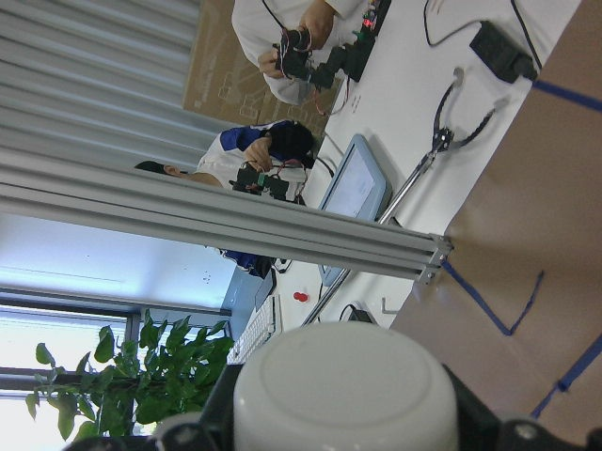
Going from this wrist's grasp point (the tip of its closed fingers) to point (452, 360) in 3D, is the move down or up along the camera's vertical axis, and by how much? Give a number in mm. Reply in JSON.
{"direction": "down", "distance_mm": 111}

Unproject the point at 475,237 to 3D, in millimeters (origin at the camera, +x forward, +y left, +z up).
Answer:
(549, -216, -15)

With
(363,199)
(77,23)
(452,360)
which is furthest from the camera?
(77,23)

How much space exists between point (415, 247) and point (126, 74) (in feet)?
9.771

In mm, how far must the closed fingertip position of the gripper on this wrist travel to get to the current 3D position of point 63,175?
357

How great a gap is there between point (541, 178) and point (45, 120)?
331.6cm

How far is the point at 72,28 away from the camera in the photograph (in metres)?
2.788

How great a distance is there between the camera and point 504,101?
64.1 centimetres

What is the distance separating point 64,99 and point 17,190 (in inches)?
119.16

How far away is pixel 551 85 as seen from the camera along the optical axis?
48.6 cm

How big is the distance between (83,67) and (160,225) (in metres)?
2.981

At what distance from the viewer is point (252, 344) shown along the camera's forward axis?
1.360 metres

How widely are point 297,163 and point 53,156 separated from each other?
1.009 metres

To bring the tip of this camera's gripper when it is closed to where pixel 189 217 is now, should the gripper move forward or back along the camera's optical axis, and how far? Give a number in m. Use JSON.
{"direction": "forward", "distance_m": 0.295}

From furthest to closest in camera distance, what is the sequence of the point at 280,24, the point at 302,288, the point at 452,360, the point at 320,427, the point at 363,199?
1. the point at 280,24
2. the point at 302,288
3. the point at 363,199
4. the point at 452,360
5. the point at 320,427

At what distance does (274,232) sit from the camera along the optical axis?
492 millimetres

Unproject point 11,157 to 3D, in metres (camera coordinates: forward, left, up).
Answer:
(0.390, 0.261, 0.061)

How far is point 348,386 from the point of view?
0.114m

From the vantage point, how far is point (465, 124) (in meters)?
0.710

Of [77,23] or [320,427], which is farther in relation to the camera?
[77,23]

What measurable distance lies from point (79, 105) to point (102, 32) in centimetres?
52.1

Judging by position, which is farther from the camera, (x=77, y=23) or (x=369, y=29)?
(x=77, y=23)

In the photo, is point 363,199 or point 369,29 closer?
point 363,199

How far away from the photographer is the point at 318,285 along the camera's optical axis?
3.525 ft

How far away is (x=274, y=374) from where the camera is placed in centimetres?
11.9

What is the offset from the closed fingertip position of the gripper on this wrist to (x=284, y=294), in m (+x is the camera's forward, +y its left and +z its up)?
(1.101, 0.065, -0.142)

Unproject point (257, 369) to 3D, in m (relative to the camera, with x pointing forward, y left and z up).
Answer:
(0.122, 0.013, -0.040)
